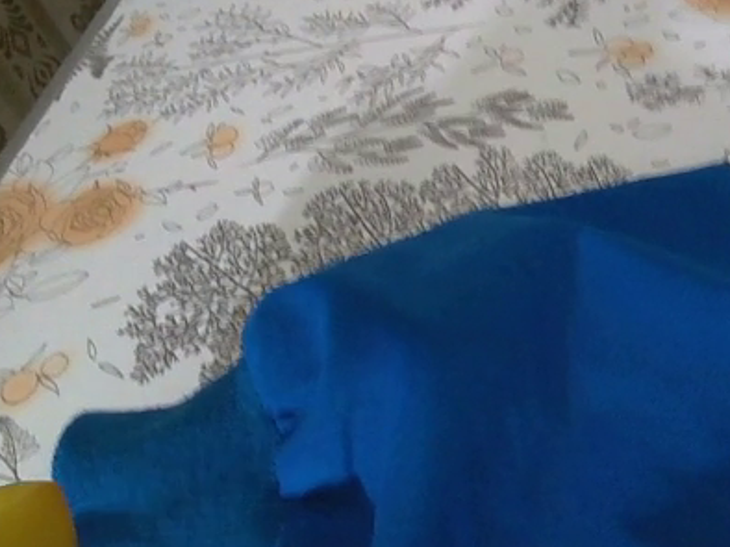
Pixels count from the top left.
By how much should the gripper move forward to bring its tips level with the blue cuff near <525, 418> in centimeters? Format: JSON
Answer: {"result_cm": 4.0}
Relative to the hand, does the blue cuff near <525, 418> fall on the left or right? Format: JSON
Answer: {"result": "right"}
